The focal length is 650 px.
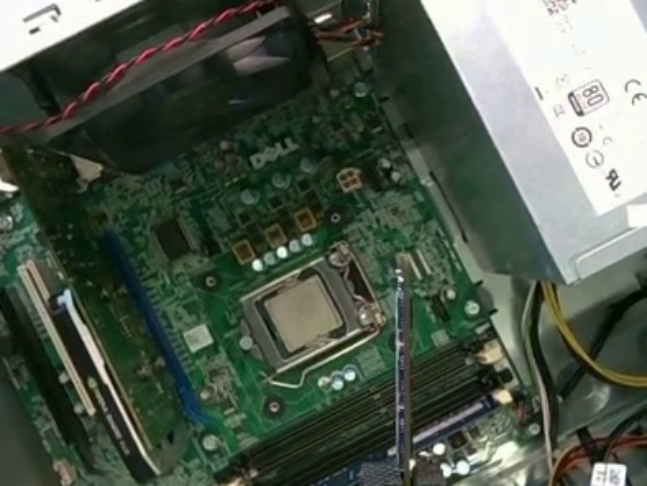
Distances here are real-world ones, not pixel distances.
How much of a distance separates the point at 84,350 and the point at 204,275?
0.276 feet

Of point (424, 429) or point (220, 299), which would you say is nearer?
point (424, 429)

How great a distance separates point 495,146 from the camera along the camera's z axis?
8.15 inches

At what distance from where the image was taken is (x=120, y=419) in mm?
282

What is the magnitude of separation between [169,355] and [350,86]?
172mm

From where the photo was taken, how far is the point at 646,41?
0.668 feet

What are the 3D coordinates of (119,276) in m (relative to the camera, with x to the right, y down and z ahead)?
(-0.103, 0.017, 0.337)

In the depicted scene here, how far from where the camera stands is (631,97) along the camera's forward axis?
0.669ft

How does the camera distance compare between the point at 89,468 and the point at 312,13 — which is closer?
the point at 312,13

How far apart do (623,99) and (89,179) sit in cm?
25.1

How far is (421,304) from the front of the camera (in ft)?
1.14

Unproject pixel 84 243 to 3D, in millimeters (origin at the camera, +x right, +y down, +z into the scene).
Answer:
(-113, 0, 317)

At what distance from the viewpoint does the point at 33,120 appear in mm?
220

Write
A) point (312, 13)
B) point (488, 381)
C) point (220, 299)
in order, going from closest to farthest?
point (312, 13) → point (488, 381) → point (220, 299)

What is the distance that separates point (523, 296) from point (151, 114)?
218mm

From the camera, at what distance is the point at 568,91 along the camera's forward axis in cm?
20.5

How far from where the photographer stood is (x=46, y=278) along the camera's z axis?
345mm

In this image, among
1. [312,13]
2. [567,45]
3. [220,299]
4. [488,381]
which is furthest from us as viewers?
[220,299]

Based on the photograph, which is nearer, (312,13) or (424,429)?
(312,13)

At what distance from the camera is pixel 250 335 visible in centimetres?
34.9

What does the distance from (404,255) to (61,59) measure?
19.8cm

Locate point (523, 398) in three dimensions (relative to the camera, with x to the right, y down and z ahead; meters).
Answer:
(0.105, 0.082, 0.338)

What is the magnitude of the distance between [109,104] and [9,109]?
38mm
